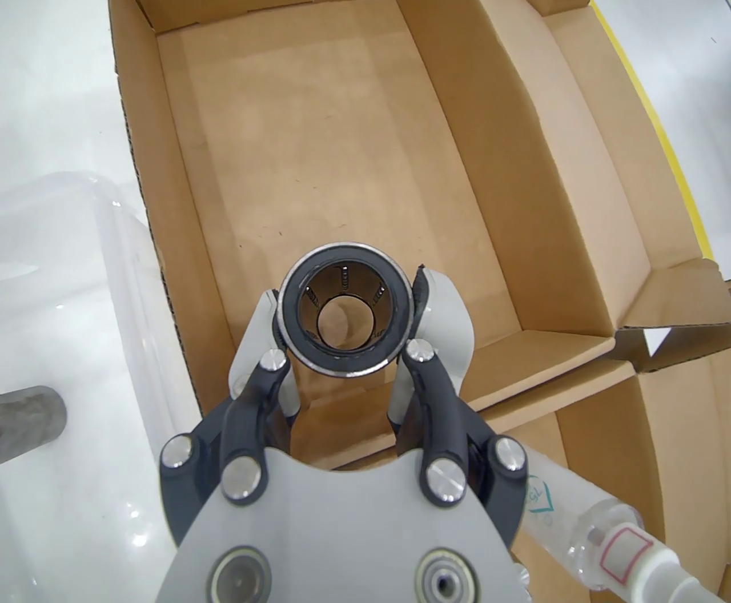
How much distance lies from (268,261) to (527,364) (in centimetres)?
17.0

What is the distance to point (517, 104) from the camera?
15.5 centimetres

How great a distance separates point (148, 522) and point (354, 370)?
0.192 m

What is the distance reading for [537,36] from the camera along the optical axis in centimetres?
21.7

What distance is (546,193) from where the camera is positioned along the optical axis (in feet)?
0.512

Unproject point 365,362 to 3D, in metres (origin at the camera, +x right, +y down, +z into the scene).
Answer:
(0.003, 0.027, 0.101)

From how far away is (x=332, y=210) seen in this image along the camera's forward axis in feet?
0.641

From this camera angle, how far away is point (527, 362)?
147 millimetres

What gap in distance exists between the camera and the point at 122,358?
17.2cm

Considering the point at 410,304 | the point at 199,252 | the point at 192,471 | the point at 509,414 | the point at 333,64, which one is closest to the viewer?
the point at 192,471

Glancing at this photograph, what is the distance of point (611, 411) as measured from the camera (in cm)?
15.8

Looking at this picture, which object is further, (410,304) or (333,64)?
(333,64)

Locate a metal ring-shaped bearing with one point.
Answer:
(393, 321)

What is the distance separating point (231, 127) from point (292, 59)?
74 mm

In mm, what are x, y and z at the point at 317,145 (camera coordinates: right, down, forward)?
(-28, -106, 199)

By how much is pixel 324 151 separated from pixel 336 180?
24 mm

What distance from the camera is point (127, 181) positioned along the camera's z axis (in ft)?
0.601

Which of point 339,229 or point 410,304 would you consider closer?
point 410,304
